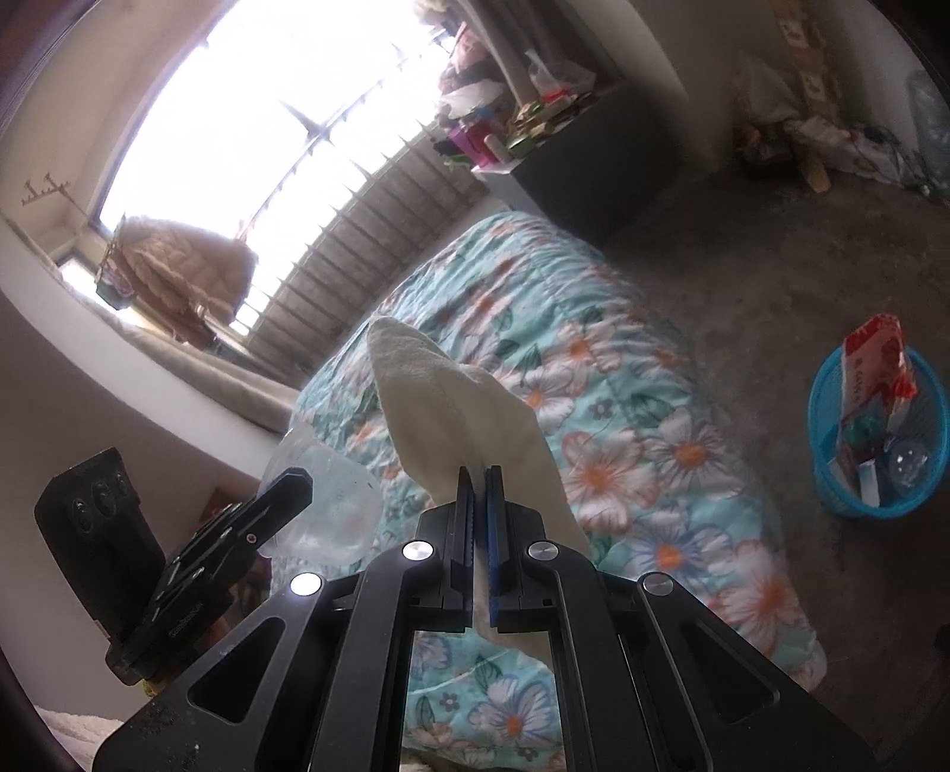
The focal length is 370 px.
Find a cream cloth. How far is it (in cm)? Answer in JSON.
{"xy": [450, 416], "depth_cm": 12.3}
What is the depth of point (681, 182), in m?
1.037
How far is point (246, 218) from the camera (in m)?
1.846
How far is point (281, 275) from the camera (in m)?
2.169
